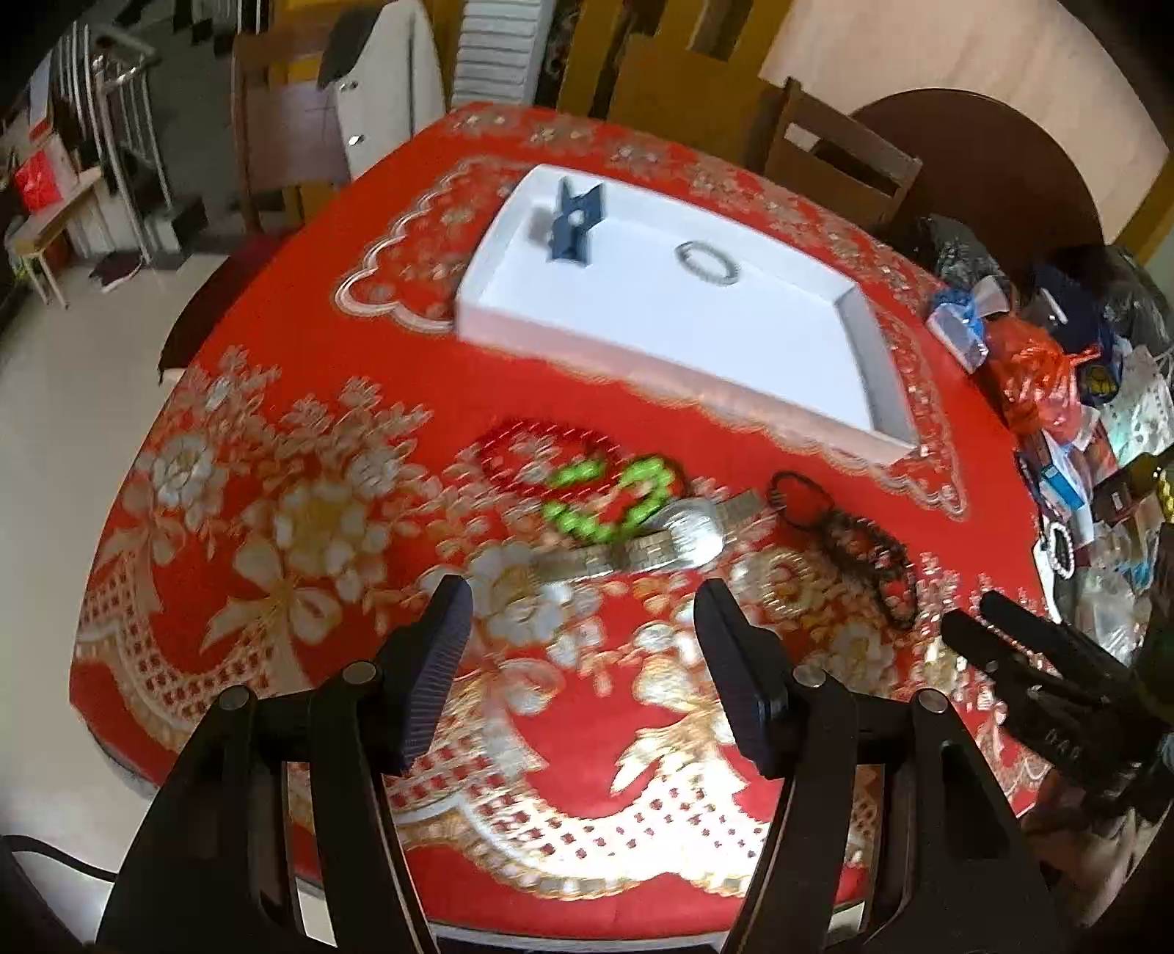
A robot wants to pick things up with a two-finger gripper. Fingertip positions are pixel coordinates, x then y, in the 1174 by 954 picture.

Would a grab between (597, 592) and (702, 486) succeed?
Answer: Yes

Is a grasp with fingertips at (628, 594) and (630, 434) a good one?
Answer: Yes

